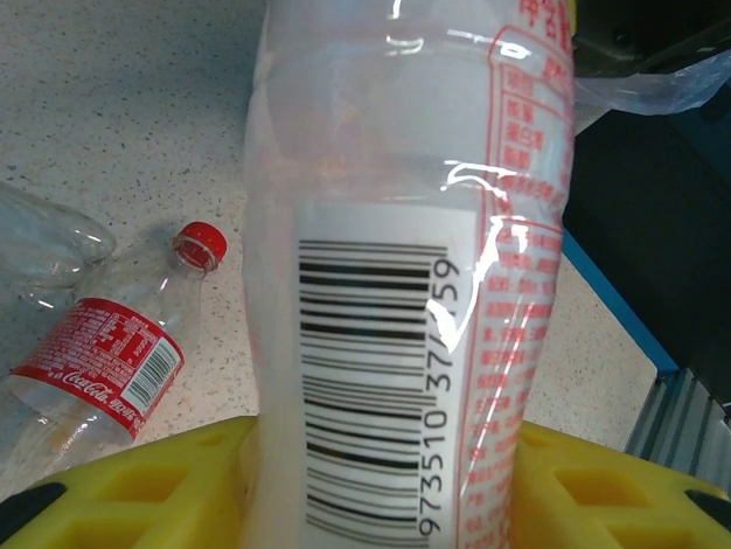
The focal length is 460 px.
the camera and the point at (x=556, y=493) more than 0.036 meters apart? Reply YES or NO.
YES.

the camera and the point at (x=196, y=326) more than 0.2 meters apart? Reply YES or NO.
YES.

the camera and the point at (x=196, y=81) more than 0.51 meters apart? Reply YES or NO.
NO.

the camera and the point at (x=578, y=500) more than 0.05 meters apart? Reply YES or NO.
YES.

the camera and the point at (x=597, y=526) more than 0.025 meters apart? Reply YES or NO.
YES.

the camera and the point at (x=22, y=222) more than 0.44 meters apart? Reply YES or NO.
NO.

